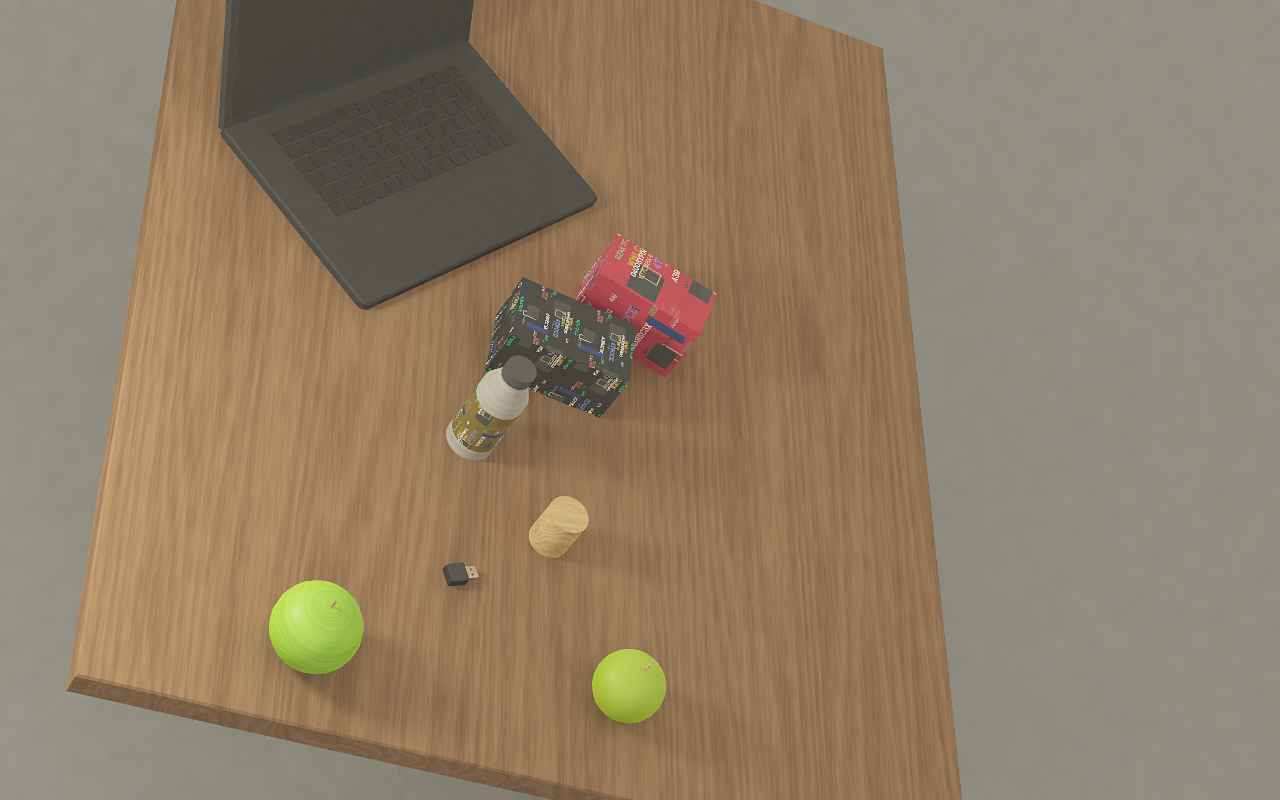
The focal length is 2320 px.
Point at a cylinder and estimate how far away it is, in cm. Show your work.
Pixel: (558, 527)
Edges: (538, 551), (579, 502)
Size in the image = √((579 − 538)² + (551 − 502)²) = 64 px
True size ≈ 6.0 cm
Depth = focal length × true size / size in the image = 2320 × 6.0 / 64 = 217.5 cm
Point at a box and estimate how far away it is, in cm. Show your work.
Pixel: (564, 346)
Edges: (495, 320), (628, 375)
Size in the image = √((628 − 495)² + (375 − 320)²) = 144 px
True size ≈ 14.2 cm
Depth = focal length × true size / size in the image = 2320 × 14.2 / 144 = 228.8 cm
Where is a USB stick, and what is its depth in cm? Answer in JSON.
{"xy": [459, 574], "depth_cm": 211.3}
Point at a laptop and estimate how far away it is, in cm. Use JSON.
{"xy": [386, 138], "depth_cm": 237.9}
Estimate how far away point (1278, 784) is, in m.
3.40
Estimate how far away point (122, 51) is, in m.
3.16
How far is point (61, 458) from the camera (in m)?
2.75
